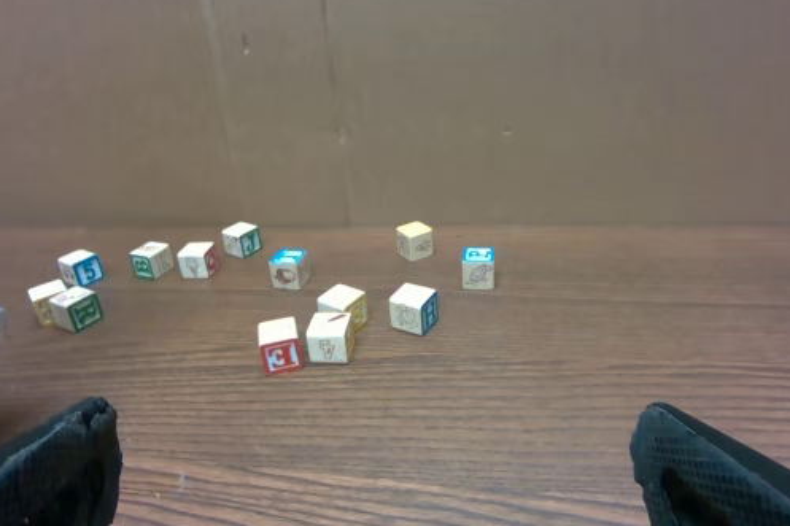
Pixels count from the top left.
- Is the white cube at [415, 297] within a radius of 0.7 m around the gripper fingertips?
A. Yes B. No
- A.
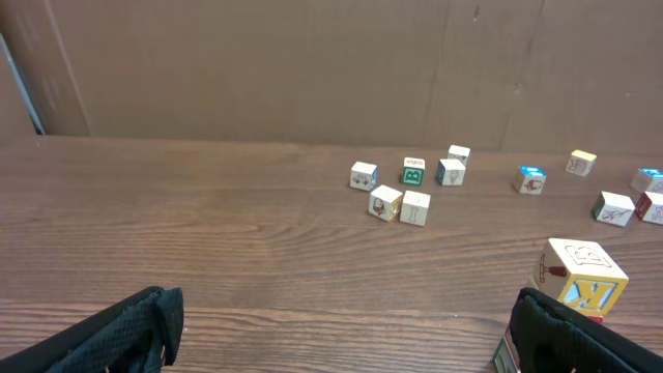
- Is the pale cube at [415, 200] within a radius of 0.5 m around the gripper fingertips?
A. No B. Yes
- B.
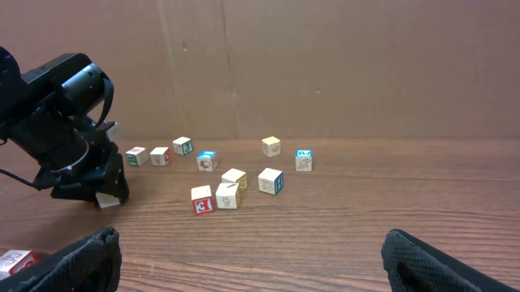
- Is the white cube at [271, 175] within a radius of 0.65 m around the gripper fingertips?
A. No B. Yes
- B.
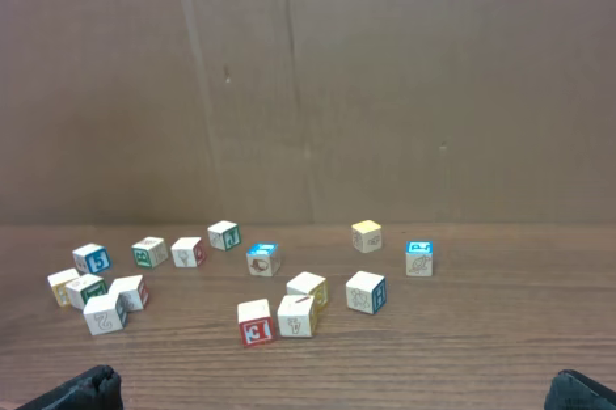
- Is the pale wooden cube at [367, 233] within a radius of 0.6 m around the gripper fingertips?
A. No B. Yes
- B.
